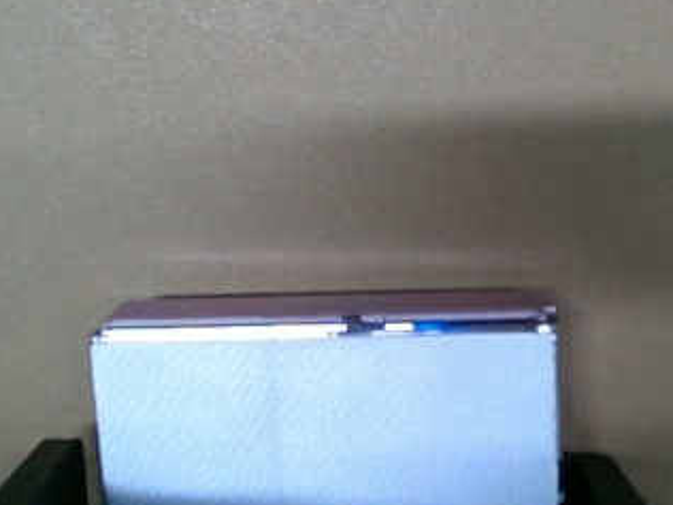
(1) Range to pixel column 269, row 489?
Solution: about 13.7 cm
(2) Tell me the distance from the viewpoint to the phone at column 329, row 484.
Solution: about 13.6 cm
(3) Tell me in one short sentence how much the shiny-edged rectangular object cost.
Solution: I can't tell its price from the photo.
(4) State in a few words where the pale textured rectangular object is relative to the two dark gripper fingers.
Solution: Between the two fingers
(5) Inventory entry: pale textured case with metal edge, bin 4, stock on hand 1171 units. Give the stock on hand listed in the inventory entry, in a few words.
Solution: 1171 units
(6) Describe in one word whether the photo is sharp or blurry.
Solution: Blurry
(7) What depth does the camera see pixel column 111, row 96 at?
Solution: about 14.4 cm
